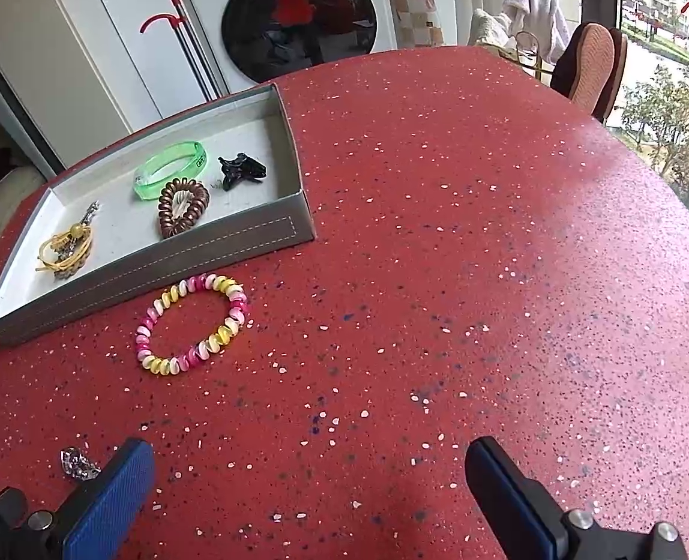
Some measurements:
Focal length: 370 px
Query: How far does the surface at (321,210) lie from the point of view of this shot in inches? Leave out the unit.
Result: 9.5
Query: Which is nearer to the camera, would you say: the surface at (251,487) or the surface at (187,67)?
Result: surface at (251,487)
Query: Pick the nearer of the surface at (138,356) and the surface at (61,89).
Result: surface at (138,356)
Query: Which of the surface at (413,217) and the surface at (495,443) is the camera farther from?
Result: surface at (413,217)
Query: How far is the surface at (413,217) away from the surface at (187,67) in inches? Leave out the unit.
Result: 47.8
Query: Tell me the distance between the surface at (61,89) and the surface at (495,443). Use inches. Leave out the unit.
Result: 45.8
